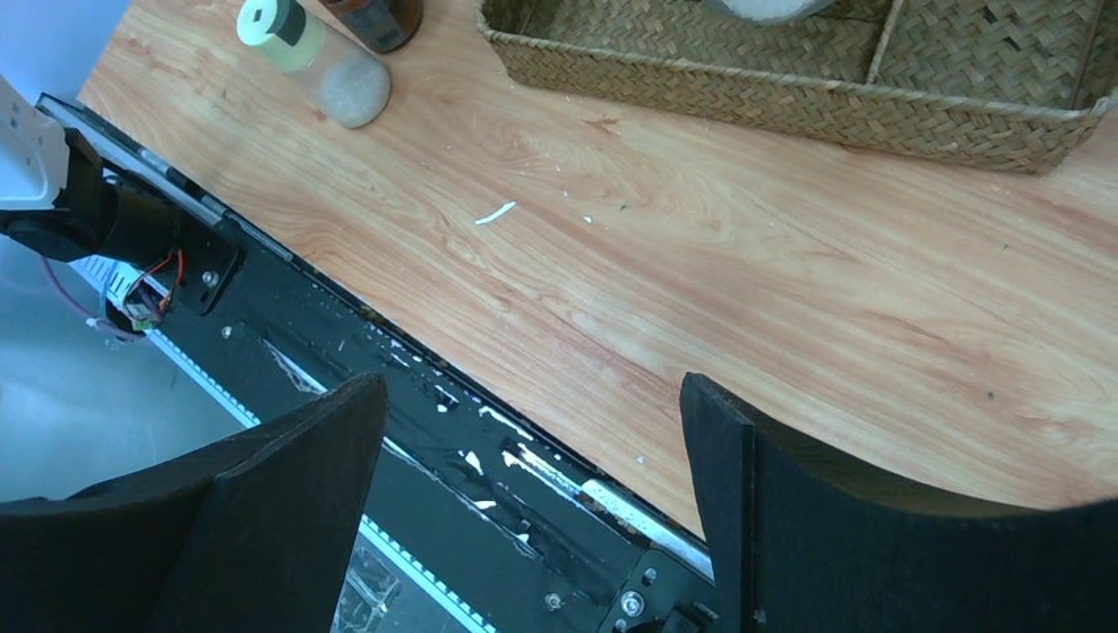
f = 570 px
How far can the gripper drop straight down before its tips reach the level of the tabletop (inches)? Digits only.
8.7
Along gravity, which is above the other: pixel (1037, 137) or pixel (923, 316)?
pixel (1037, 137)
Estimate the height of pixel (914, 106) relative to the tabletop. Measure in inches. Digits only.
2.1
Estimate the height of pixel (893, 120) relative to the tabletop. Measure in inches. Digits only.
1.6
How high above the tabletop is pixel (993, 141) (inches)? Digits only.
1.5
